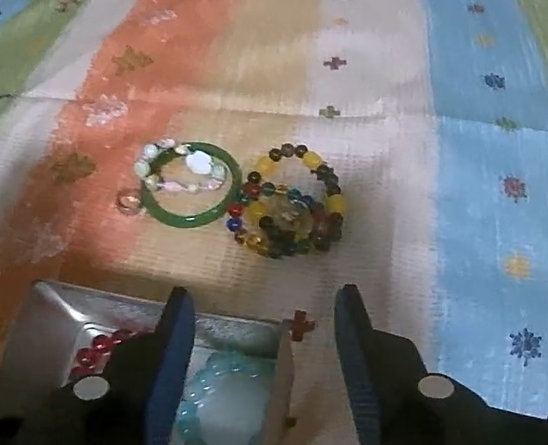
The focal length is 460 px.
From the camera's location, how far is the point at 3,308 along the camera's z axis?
0.28 m

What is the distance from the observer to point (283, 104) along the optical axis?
14.29 inches

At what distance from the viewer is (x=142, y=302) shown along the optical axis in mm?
218

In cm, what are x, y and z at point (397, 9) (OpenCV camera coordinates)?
(12.5, -21.3, 41.8)

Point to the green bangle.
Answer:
(190, 187)

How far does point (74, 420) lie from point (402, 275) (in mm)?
237

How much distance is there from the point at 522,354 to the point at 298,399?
13.6cm

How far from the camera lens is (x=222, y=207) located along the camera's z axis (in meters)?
0.32

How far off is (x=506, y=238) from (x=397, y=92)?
149 mm

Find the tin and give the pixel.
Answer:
(273, 421)

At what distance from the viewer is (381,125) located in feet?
1.12

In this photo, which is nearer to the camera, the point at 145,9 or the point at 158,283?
the point at 158,283

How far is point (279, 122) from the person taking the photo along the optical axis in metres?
0.35

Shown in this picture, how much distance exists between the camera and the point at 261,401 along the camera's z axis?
0.24 meters

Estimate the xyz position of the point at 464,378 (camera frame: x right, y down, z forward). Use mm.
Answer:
(109, 91, 240)

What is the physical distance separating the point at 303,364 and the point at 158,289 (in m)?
0.10

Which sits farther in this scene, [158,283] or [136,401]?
[158,283]

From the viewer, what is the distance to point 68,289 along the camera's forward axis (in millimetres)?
227

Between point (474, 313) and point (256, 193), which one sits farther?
point (256, 193)
